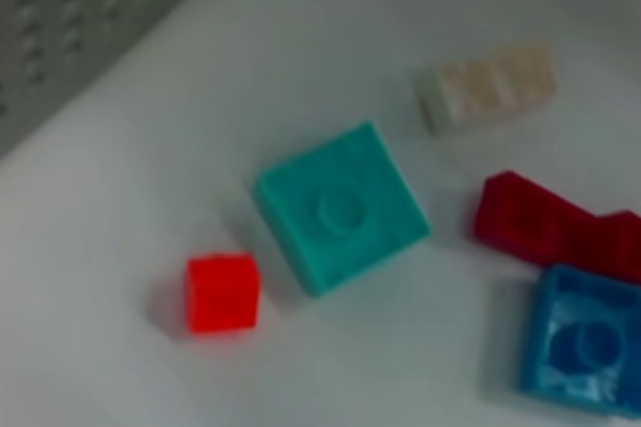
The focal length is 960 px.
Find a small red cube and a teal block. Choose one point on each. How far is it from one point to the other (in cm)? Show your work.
Small red cube: pixel (220, 291), depth ≈ 21.7 cm
Teal block: pixel (337, 206), depth ≈ 23.0 cm
Difference in the image plane ≈ 3.5 cm
Depth difference = 23.0 − 21.7 = 1.3 cm
Distance = √(difference in the image plane² + depth difference²) = √(3.5² + 1.3²) = 3.7 cm
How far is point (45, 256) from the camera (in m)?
0.22
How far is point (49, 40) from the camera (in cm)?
18.1
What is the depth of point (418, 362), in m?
0.24
